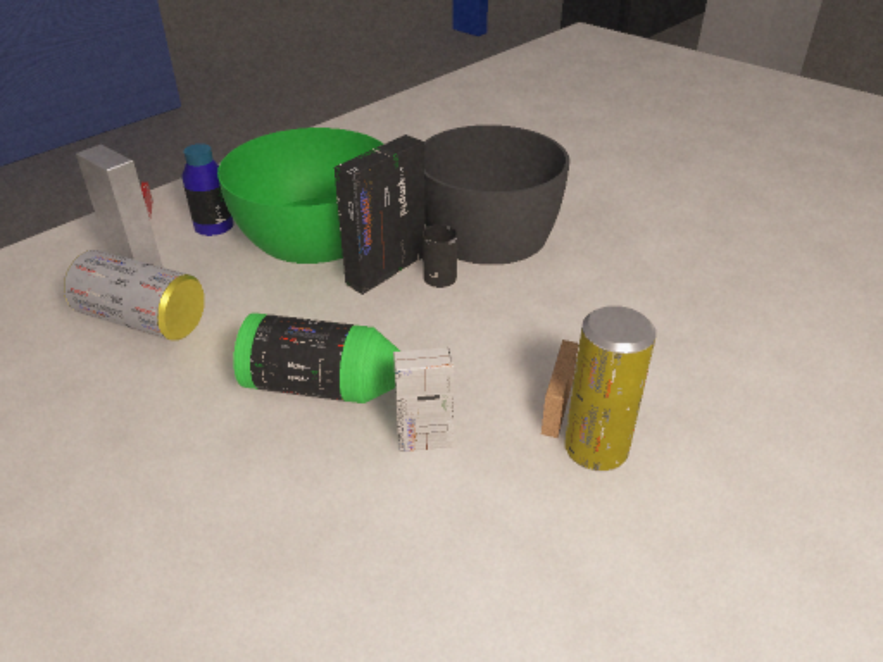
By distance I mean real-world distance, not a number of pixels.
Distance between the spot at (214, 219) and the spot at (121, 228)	5.4 inches
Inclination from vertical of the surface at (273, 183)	23°
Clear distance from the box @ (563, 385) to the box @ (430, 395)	3.0 inches
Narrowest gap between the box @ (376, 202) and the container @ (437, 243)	0.9 inches
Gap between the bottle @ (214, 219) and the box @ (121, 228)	3.2 inches
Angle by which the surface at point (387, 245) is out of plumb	0°
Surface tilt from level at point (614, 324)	0°
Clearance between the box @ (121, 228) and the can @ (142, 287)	0.3 inches
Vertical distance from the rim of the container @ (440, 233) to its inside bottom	2.0 inches
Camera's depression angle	39°
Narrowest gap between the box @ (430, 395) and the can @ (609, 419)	3.7 inches
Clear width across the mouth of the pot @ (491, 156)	6.4 inches
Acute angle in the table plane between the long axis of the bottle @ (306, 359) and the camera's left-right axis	11°
